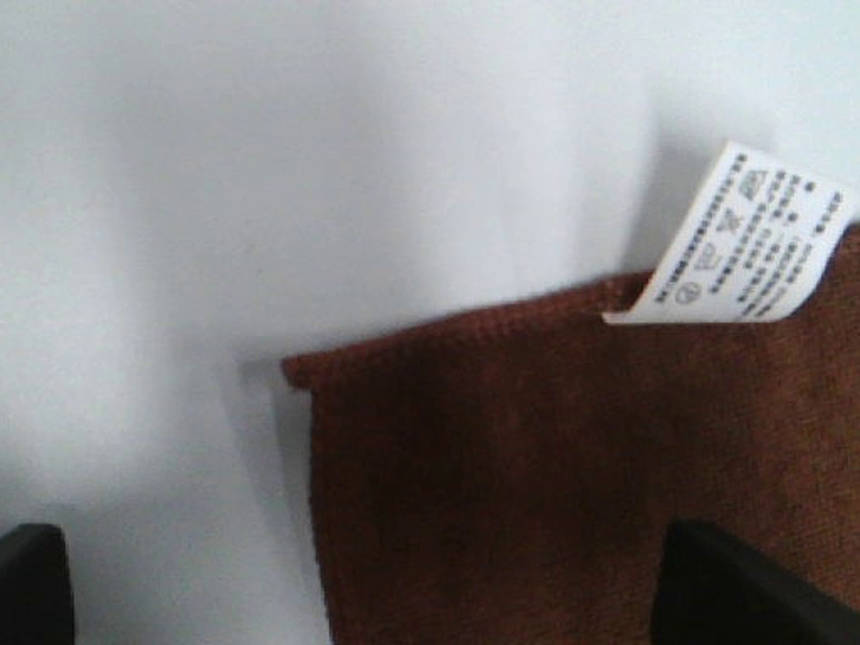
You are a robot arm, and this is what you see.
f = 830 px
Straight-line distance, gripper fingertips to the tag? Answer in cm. Approximately 7.6 centimetres.
